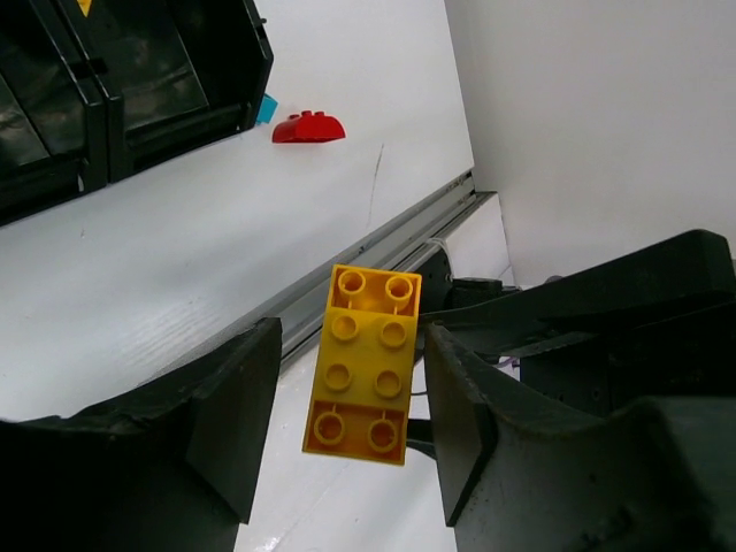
Question: I need the width of the orange-yellow lego. Report lengths in cm.
Answer: roughly 3.1 cm

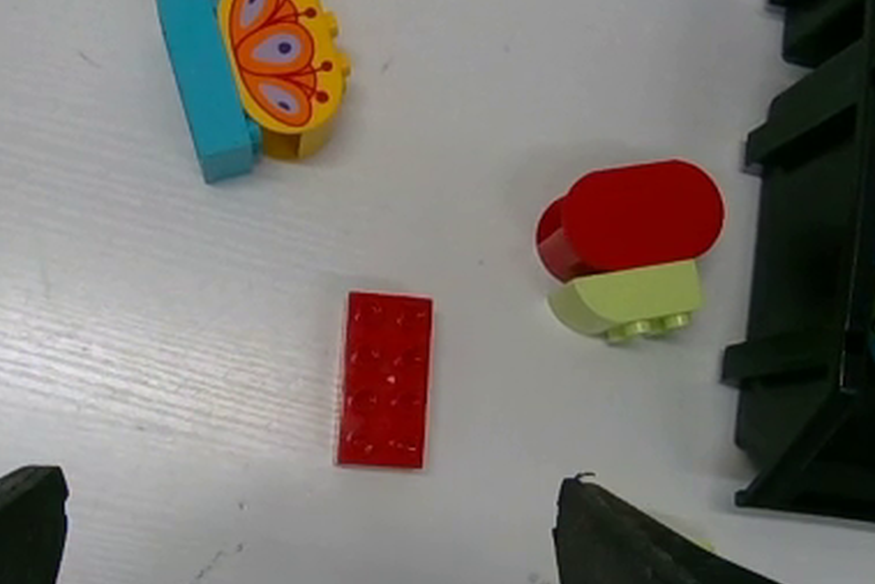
Question: I need the width of the lego at pixel (x=391, y=328). Report lengths in cm.
Answer: roughly 3.2 cm

